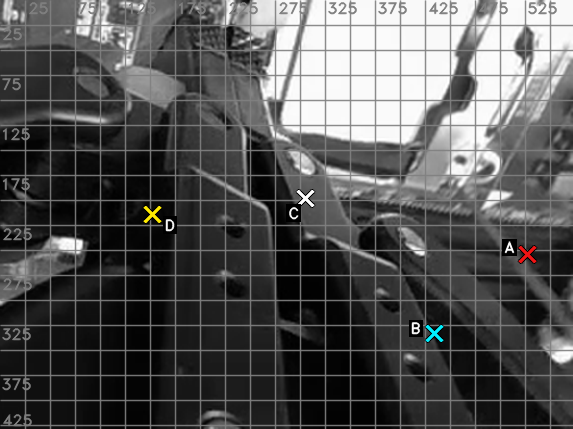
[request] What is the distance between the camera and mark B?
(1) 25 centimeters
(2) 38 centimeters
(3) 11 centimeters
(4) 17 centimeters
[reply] 3
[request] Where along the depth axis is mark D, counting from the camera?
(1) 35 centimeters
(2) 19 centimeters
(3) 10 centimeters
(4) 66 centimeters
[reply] 3
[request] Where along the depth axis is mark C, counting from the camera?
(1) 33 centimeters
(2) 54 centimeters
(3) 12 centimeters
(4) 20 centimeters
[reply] 3
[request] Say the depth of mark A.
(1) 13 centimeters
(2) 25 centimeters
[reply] 2
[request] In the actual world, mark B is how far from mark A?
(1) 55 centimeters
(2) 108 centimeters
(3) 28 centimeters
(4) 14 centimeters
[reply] 4
